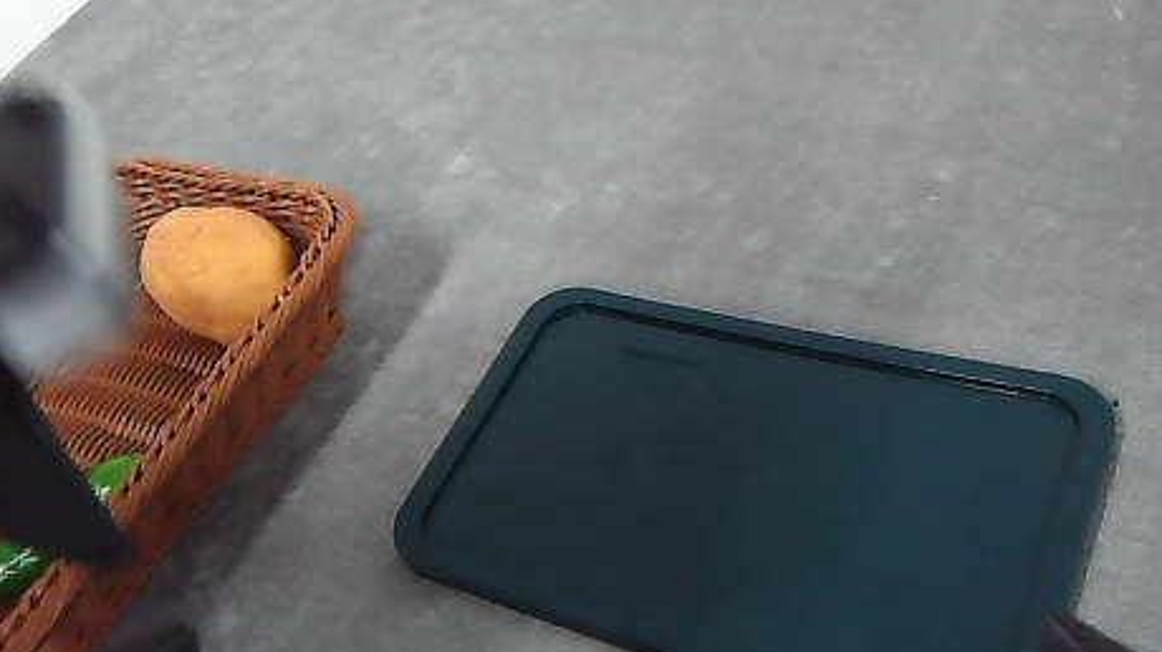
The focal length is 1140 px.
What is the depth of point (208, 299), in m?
0.543
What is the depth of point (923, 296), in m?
0.512
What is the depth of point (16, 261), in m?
0.235
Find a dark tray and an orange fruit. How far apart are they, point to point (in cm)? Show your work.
Dark tray: at (761, 511), depth ≈ 45.7 cm
Orange fruit: at (213, 266), depth ≈ 54.0 cm
Gap across the image ≈ 27.1 cm
Depth gap = 54.0 − 45.7 = 8.3 cm
Straight-line distance = √(gap across the image² + depth gap²) = √(27.1² + 8.3²) = 28.3 cm
